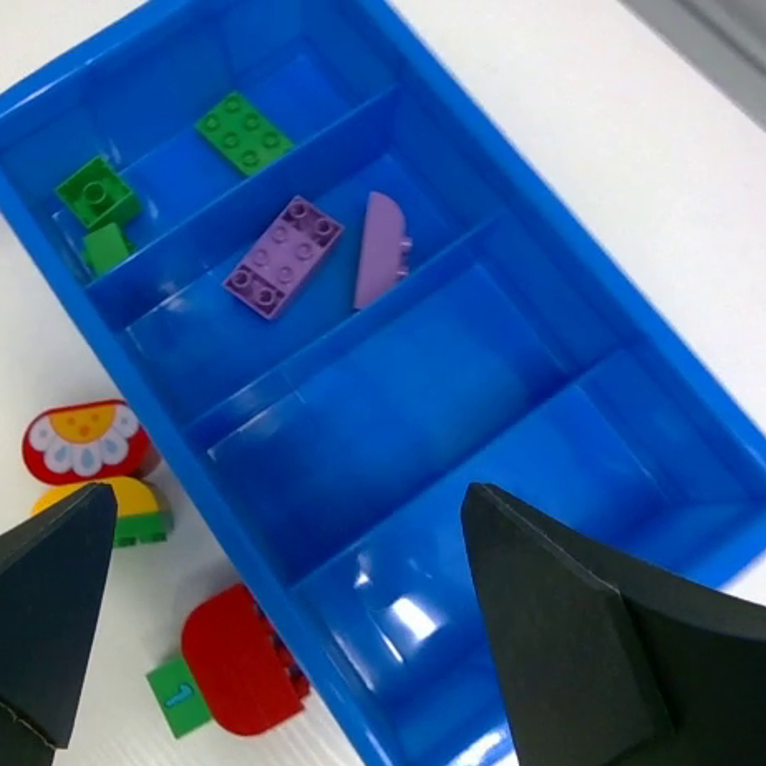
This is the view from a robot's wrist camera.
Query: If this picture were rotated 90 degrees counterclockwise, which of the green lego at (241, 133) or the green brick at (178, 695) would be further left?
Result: the green lego
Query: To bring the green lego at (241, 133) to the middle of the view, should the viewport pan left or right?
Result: left
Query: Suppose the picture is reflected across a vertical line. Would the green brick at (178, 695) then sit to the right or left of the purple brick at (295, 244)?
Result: right
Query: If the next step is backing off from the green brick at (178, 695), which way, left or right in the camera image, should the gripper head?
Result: right
